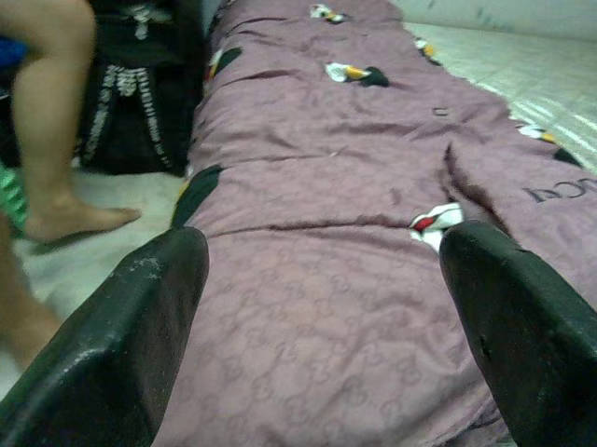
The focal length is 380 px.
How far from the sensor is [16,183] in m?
0.825

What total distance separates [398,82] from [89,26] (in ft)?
1.954

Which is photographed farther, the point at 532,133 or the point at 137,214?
the point at 137,214

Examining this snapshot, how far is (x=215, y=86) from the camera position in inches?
27.21

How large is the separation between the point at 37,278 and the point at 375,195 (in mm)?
793

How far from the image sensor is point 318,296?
27.0 cm

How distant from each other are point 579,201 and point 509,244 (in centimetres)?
32.1

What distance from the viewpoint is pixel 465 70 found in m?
0.932

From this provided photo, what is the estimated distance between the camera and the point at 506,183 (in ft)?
1.155

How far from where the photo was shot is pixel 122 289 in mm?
65

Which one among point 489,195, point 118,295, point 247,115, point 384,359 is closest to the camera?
point 118,295

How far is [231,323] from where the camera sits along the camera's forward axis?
0.252m

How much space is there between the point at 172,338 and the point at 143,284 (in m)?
0.017

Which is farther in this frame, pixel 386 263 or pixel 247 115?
pixel 247 115

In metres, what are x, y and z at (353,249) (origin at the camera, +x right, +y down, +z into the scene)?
(0.044, 0.022, 0.315)

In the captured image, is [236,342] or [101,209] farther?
[101,209]

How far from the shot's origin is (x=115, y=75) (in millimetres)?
973

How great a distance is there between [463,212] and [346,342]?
187 mm

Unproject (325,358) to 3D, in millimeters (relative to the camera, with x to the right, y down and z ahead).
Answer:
(15, 82, 228)

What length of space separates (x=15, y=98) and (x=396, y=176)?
0.766 m

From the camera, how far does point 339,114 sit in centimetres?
56.7

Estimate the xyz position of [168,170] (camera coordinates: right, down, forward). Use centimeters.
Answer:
(-39.2, -15.4, 113.6)

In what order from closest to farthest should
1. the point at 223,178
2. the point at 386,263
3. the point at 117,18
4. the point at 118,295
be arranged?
the point at 118,295, the point at 386,263, the point at 223,178, the point at 117,18
